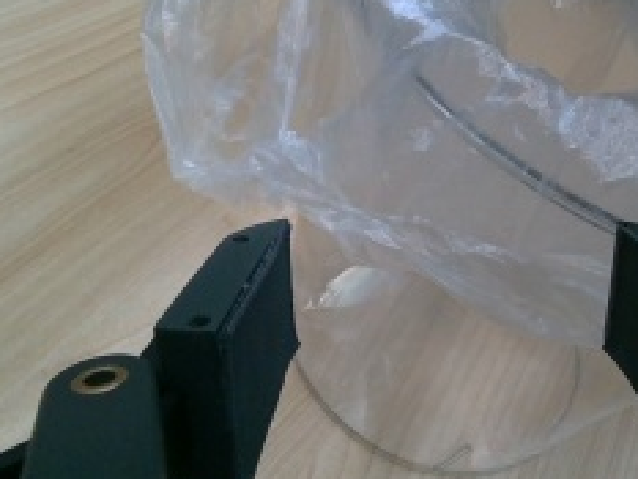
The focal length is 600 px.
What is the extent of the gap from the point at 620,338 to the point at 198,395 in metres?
0.066

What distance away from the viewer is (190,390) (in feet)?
0.250

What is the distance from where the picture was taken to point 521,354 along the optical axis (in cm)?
26.3

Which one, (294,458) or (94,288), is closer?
(294,458)

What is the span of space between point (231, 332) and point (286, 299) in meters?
0.030

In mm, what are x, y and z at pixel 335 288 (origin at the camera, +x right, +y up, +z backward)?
(8, -22, -267)

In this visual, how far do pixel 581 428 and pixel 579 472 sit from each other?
0.77 inches

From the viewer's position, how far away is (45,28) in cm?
33.1

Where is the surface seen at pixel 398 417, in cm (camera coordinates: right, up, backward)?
(3.2, -7.1, -23.6)

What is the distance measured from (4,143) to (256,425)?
0.243 m

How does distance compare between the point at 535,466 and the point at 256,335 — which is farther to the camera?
the point at 535,466

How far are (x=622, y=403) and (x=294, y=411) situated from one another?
151 mm

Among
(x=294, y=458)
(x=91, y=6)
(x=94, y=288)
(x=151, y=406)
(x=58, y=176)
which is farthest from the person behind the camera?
(x=91, y=6)

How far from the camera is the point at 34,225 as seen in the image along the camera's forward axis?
25.9 cm

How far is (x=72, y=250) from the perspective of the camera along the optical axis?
0.838 feet

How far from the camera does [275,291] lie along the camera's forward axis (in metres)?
0.096

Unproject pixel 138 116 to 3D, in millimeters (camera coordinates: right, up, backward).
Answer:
(-88, 61, -306)

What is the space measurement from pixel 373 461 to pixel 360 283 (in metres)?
0.079

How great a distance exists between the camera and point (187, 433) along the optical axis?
3.05 inches

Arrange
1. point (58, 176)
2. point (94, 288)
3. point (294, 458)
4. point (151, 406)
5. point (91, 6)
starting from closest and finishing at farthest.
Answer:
point (151, 406) < point (294, 458) < point (94, 288) < point (58, 176) < point (91, 6)

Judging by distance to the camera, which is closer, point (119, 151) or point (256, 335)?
point (256, 335)

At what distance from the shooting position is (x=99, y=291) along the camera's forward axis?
0.809 feet

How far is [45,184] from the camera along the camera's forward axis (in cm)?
27.2
